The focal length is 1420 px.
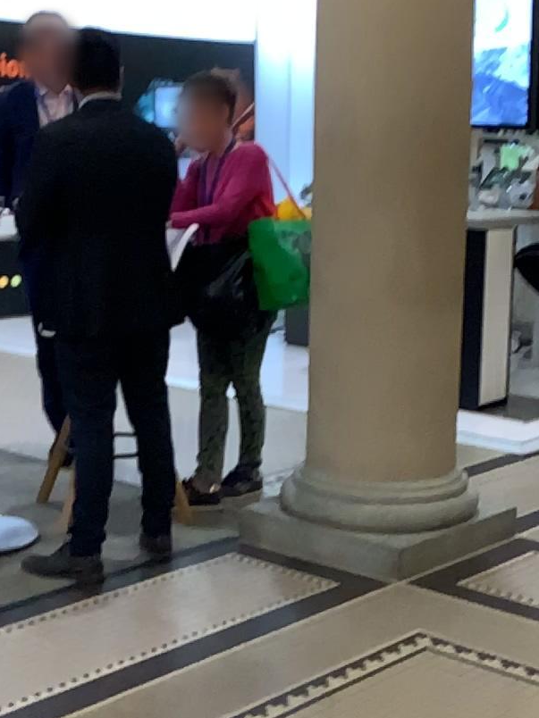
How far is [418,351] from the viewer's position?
4737 millimetres

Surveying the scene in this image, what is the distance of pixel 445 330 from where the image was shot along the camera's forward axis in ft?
15.7

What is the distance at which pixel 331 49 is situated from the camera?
4624 millimetres

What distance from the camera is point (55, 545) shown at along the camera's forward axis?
4781 mm

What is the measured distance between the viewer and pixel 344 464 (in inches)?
190

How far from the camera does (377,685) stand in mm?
3727

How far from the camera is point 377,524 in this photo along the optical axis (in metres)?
4.73

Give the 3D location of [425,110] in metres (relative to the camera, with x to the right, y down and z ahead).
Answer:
(0.50, -0.80, 4.58)

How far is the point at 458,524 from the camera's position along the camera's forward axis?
15.9 ft

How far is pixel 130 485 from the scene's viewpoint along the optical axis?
15.5ft
